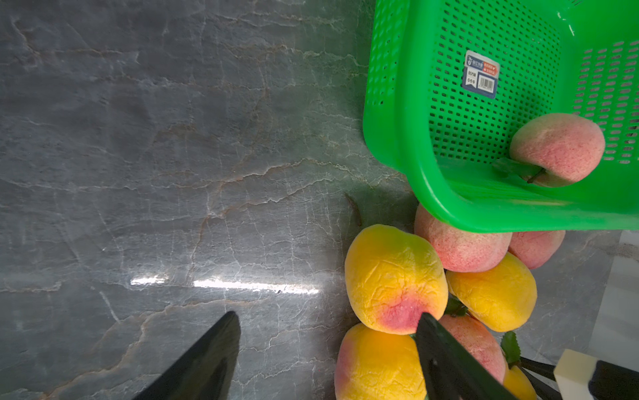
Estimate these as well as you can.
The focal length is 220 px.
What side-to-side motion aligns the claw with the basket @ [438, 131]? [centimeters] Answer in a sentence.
In the left-right direction, the basket @ [438, 131] is displaced from the claw by 11.6 cm right.
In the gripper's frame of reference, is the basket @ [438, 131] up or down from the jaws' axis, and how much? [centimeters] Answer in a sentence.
The TCP, moving up or down in the gripper frame to center on the basket @ [438, 131], needs to go 4.3 cm up.
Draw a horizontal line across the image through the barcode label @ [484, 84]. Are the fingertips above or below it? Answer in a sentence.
In the image, the fingertips are below the barcode label @ [484, 84].
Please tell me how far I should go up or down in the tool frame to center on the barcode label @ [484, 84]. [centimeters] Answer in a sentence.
The up/down move of the end effector in its own frame that lines it up with the barcode label @ [484, 84] is 8.2 cm up.
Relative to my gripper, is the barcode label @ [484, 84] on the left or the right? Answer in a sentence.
Aligning the TCP with the barcode label @ [484, 84] requires a shift to the right.
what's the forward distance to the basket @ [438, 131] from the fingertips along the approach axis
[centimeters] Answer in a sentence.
Projected onto the approach axis, the distance from the fingertips to the basket @ [438, 131] comes to 16.7 cm.
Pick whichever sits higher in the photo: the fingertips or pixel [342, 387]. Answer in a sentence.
The fingertips are higher in the photo.
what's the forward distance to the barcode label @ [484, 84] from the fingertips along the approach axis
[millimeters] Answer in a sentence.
The approach-axis offset between the TCP and the barcode label @ [484, 84] is 202 mm.
